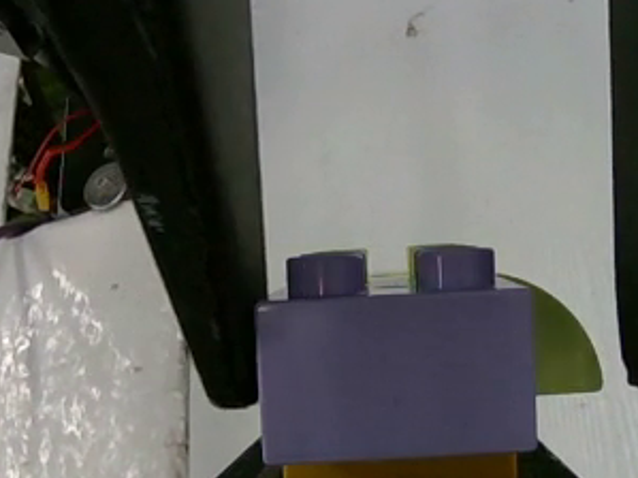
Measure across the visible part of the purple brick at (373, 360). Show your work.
Real size ≈ 3.1 cm
Edge pixels: (258, 367), (531, 352)
Size in pixels = √((531 − 258)² + (367 − 352)²) = 273 px
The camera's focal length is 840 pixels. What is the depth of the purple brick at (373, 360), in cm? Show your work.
Depth = focal length × real size ÷ size in pixels = 840 × 3.1 ÷ 273 = 9.5 cm
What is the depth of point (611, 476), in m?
0.347
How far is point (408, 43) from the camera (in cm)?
46.2
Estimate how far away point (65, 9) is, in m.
0.072
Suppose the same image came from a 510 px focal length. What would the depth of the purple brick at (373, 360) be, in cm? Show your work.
Depth = focal length × real size ÷ size in pixels = 510 × 3.1 ÷ 273 = 5.8 cm
